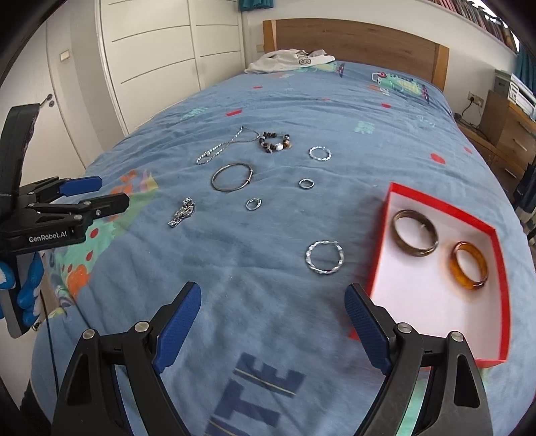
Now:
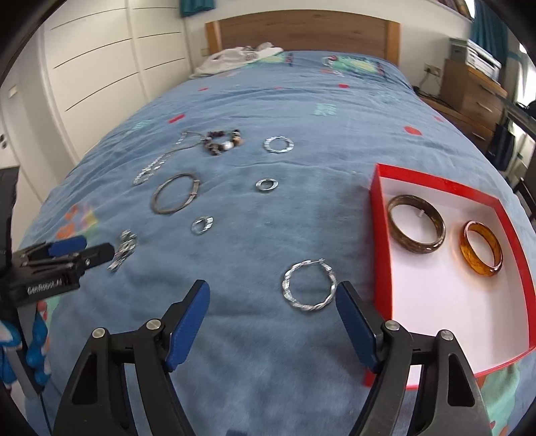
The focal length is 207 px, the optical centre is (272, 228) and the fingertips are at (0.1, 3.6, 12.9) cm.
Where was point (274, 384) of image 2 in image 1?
[286, 320]
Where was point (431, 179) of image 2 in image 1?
[436, 202]
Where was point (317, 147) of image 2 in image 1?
[350, 160]
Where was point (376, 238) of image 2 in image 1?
[378, 236]
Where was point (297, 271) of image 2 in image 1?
[318, 246]
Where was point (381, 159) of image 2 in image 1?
[400, 179]
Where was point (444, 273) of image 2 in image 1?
[429, 275]
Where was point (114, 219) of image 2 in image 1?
[175, 188]
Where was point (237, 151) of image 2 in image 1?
[286, 153]
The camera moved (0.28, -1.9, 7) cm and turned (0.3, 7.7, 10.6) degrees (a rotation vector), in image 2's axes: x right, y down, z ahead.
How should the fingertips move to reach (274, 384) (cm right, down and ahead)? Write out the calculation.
In image 1: (286, 320)
Lens distortion: too large to triangulate
Depth ≈ 11.0 cm
Right of the camera ≈ 0.1 cm
Down from the camera ≈ 10.4 cm
Offset = (right, down, depth) - fingertips = (0.1, 10.4, 11.0) - (0.1, 3.6, 12.9) = (0.0, 6.8, -1.9) cm
Between the fingers? no
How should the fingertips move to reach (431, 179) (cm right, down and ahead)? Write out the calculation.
In image 1: (436, 202)
Lens distortion: large, but it has little effect on this depth
Without the rotation = (436, 202) rotated by (-0.3, -7.7, -10.6) degrees = (388, 181)
Shift in x = 388 - 431 = -43 px
Pixels from centre = 388 - 272 = 116 px
Depth = (focal length × move right - pixels from centre × move ahead) / shift = (207 × 0.28 - 116 × 7) / (-43) = (57.96 - 812) / (-43) = -754.04 / (-43) = 17.5 cm
Right of the camera ≈ 17.6 cm
Down from the camera ≈ -5.5 cm
Offset = (right, down, depth) - fingertips = (17.6, -5.5, 17.5) - (0.1, 3.6, 12.9) = (17.5, -9.1, 4.6) cm
Between the fingers? no
